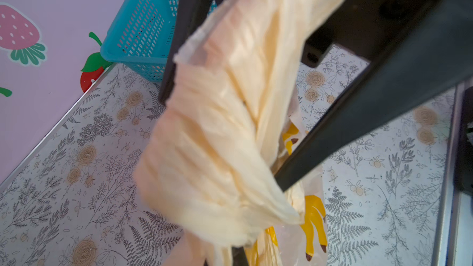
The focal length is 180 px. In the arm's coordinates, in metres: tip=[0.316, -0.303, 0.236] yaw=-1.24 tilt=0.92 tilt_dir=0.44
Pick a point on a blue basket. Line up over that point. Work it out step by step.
Blue basket: at (136, 45)
Spot straight below the gripper: (244, 223)
Gap right in the picture ≈ -0.224 m
Gap up in the picture ≈ 0.341 m
Picture right, in the arm's axes = (cos(yaw), sin(yaw)) = (cos(-1.24), sin(-1.24)) = (0.325, -0.946)
Picture up, in the arm's axes = (-sin(yaw), cos(yaw)) = (0.946, 0.325)
Move = gap right × picture right + gap up × picture up = -0.224 × (0.325, -0.946) + 0.341 × (0.946, 0.325) = (0.250, 0.323) m
Goal = tip + move = (0.316, -0.303) + (0.250, 0.323) = (0.566, 0.020) m
Distance to move = √(0.250² + 0.323²) = 0.408 m
Lined up to begin with (within 0.02 m)? 0.408 ≥ 0.02, so no
